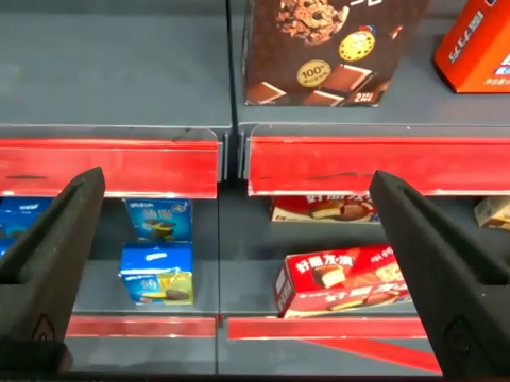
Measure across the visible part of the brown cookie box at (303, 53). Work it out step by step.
True span ≈ 9.3 cm
Edge pixels: (244, 53), (403, 53)
Apparent span = 403 − 244 = 159 px
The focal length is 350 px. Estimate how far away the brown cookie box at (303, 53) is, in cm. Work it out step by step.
Depth = focal length × true span ÷ apparent span = 350 × 9.3 ÷ 159 = 20.5 cm
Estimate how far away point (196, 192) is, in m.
0.250
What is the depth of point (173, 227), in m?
0.572
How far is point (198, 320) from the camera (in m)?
0.558
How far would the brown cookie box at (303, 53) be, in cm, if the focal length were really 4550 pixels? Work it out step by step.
Depth = focal length × true span ÷ apparent span = 4550 × 9.3 ÷ 159 = 266.1 cm
